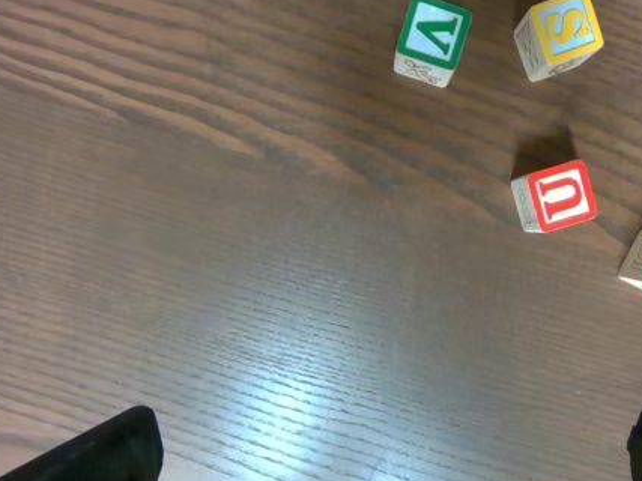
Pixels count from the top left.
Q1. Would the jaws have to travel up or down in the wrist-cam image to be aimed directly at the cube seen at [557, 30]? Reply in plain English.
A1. In the picture, up.

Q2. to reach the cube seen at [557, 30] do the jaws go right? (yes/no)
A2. yes

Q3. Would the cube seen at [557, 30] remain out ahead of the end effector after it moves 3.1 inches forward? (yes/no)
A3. yes

